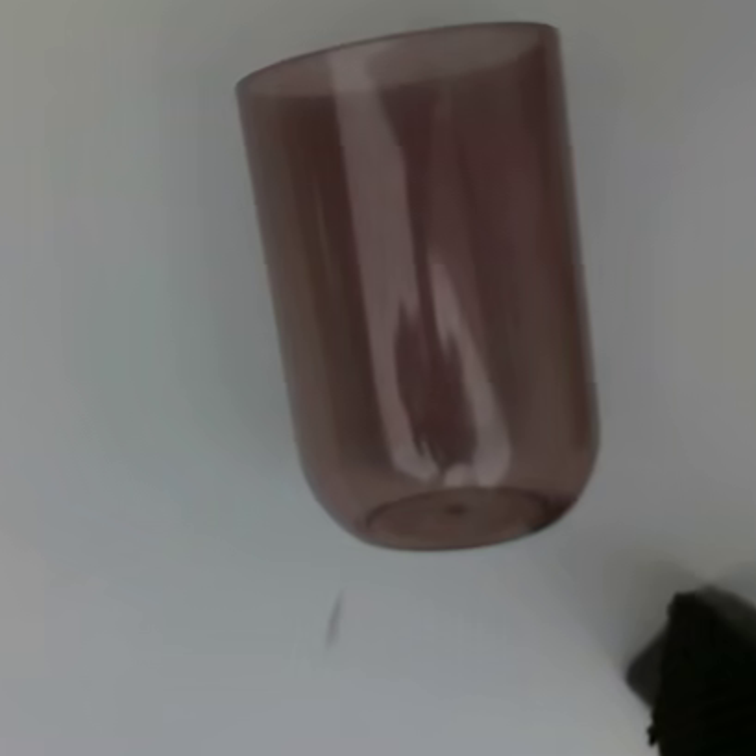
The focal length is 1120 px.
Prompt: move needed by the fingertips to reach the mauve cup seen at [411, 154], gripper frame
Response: 21 mm right, 27 mm up and 117 mm forward from the fingertips.

